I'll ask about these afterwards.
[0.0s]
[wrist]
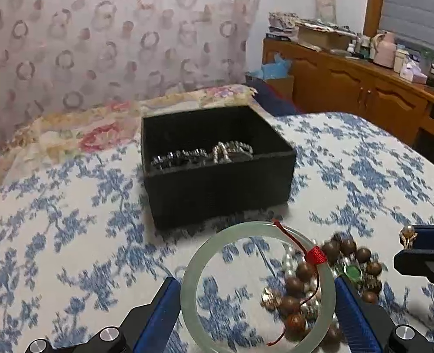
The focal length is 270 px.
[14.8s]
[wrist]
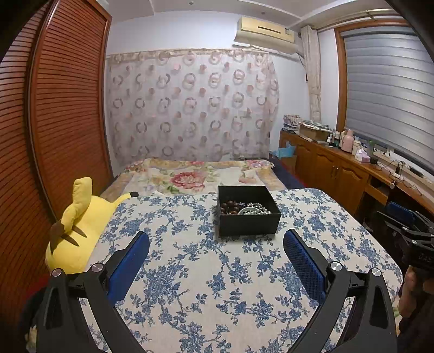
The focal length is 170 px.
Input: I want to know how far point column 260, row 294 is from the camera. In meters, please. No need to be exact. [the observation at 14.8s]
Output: ~0.2 metres.
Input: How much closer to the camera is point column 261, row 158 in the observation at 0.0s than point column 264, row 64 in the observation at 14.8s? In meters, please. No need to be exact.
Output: 1.6 metres.
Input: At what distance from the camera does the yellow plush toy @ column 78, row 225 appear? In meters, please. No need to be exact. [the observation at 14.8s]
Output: ~0.4 metres.
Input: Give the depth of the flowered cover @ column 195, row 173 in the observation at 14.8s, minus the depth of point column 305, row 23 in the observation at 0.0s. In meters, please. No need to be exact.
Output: -0.3 metres.
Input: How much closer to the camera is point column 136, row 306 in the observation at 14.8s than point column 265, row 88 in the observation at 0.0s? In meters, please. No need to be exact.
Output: 1.3 metres.
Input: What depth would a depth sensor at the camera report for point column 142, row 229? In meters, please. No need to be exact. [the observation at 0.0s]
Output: ~0.2 metres.
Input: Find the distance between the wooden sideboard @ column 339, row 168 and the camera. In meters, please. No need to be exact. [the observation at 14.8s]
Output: ~1.3 metres.
